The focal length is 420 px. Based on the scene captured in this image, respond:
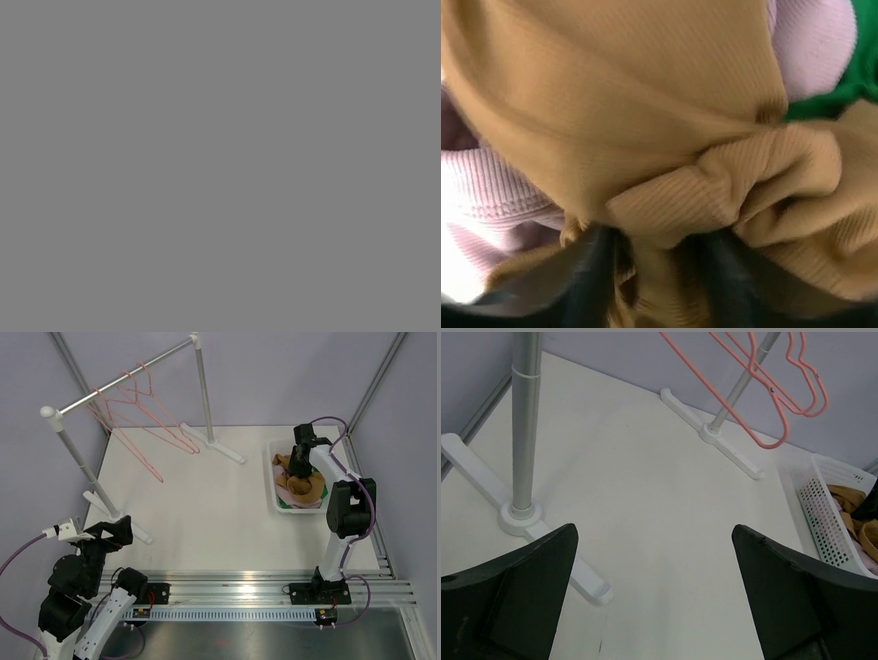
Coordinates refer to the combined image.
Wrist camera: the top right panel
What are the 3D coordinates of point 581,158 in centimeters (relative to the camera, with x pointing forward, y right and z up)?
(10.9, -2.0, 0.1)

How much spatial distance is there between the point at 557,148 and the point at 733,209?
48 millimetres

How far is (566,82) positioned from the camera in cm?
10.7

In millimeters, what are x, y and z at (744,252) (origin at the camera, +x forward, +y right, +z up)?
(102, 21, -22)

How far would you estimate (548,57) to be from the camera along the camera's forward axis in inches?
4.18

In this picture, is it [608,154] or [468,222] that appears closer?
[608,154]

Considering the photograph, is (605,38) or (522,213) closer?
(605,38)

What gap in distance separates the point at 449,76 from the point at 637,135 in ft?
0.194

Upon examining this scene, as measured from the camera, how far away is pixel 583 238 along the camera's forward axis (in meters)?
0.114

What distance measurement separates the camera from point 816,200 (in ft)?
0.409

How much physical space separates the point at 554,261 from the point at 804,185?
70 millimetres

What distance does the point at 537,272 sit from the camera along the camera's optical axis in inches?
3.60

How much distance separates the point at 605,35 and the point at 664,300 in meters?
0.077

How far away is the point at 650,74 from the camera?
0.357 feet

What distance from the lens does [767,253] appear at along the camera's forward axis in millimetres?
127

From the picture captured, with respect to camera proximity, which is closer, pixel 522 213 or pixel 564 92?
pixel 564 92

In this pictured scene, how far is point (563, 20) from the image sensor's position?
0.107 metres
